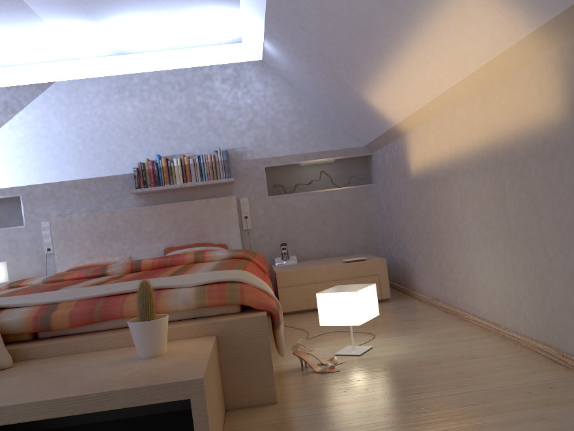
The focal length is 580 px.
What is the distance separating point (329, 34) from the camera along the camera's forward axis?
364 cm

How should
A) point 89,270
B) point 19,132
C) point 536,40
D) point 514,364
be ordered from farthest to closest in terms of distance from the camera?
point 19,132
point 89,270
point 514,364
point 536,40

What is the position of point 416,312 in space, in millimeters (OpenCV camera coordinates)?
(863, 649, 3847)

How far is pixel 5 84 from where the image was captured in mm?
5201

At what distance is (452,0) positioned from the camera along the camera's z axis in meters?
2.38

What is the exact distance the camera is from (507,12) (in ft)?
7.18

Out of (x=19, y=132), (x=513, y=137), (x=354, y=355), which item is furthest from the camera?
(x=19, y=132)

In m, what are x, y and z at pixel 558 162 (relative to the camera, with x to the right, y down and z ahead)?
(1.05, -0.21, 2.24)

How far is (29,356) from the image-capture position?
2.24 m

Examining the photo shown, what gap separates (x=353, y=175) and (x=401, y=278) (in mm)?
1156

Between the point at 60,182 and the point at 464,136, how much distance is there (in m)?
3.66

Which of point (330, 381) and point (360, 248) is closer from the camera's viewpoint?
point (330, 381)

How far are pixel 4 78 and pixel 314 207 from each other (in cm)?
301

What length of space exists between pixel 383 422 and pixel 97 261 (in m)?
3.70

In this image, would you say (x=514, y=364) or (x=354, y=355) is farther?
(x=354, y=355)

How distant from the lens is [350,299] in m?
2.84

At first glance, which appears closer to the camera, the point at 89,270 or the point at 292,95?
the point at 89,270

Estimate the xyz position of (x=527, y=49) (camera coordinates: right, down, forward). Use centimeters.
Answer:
(95, -66, 230)

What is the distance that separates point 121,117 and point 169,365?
12.6 feet

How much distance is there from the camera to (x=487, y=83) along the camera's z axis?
108 inches

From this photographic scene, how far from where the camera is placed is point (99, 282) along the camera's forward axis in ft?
11.3

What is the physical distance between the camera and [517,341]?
2714mm

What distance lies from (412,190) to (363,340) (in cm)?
142
